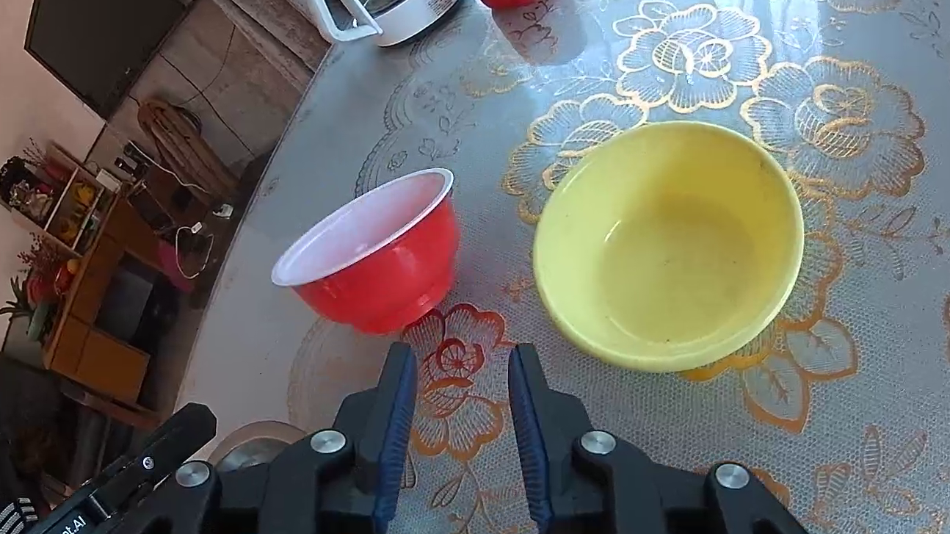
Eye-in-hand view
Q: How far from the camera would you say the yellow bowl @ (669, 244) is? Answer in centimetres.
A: About 20.7cm
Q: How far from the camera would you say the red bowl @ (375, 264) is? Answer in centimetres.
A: About 20.8cm
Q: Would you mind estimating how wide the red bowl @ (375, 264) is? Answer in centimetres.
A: About 8.9cm
